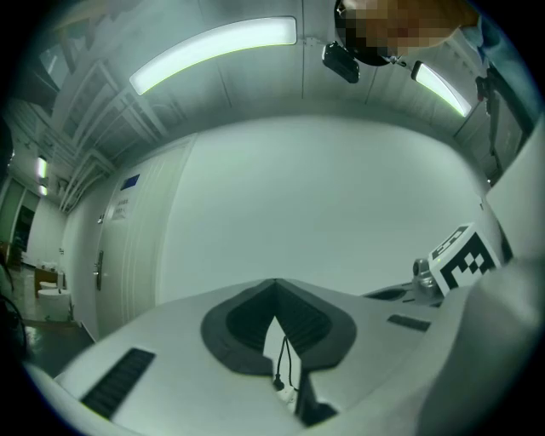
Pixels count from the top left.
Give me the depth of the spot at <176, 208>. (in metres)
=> 0.583 metres.
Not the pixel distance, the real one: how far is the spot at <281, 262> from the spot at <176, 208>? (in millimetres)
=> About 594 millimetres, straight-line.
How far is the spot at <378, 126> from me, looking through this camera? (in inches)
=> Maybe 28.3 inches.
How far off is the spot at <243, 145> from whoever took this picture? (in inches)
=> Maybe 27.6 inches.
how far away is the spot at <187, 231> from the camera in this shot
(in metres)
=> 0.531 metres from the camera.
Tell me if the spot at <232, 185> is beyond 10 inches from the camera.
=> Yes
